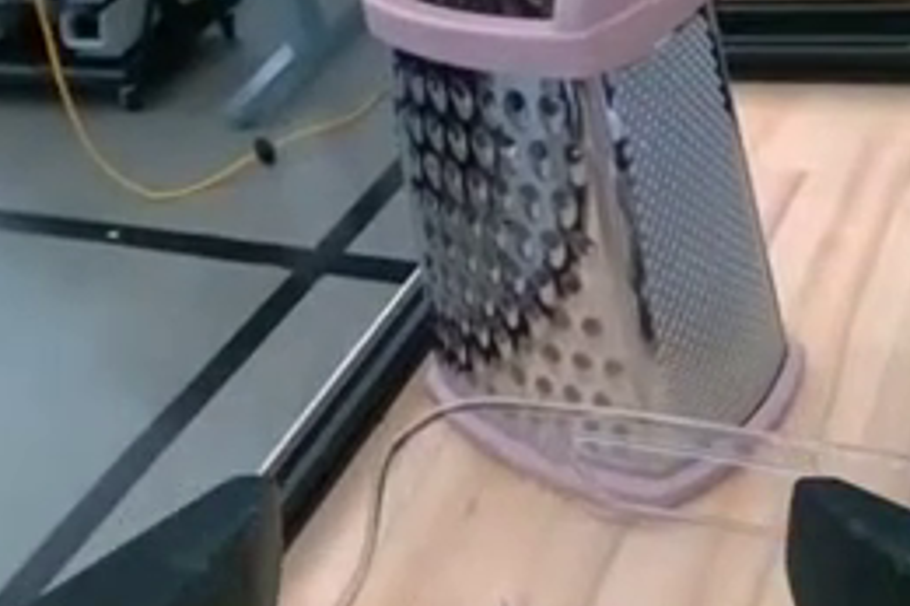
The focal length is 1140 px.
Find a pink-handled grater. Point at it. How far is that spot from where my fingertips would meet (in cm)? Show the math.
Where the fingertips would meet: at (545, 537), depth ≈ 11.0 cm
Pink-handled grater: at (596, 274), depth ≈ 39.4 cm
Forward = object depth − fingertip depth = 39.4 − 11.0 = 28.4 cm
Right of the fingertips ≈ 4.4 cm
Down from the fingertips ≈ -4.1 cm
Distance = √(forward² + right² + down²) = √(28.4² + 4.4² + (-4.1)²) = 29.0 cm
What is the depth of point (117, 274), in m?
2.335
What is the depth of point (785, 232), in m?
0.550
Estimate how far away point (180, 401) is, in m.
1.962
